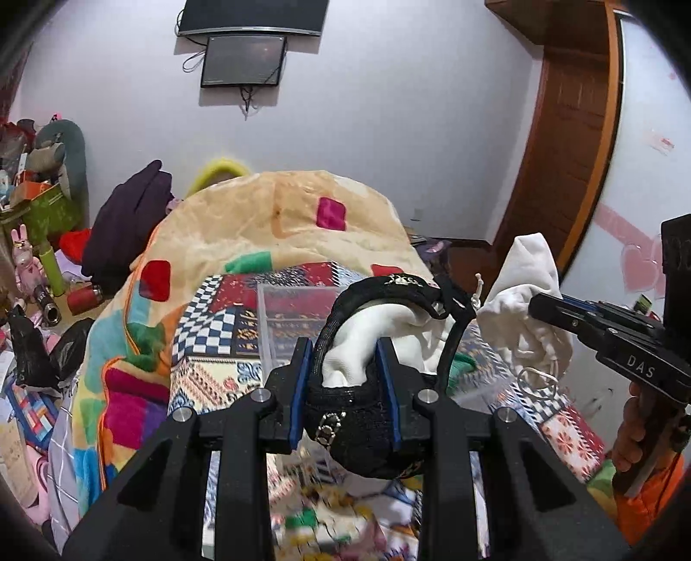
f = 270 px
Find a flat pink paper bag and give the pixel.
not found
Quick check: how far is the surface at x=550, y=244 from the surface at x=425, y=250? (Unit: m)
about 1.068 m
In this picture, how far from the camera is the bed at x=225, y=380? (Unit: m)
about 0.236 m
At which pixel can you see a black bag, and how far away, in m?
x=367, y=427, 0.092 m
Depth check: which is nearer the camera, the surface at x=290, y=182 or the surface at x=464, y=137?
the surface at x=290, y=182
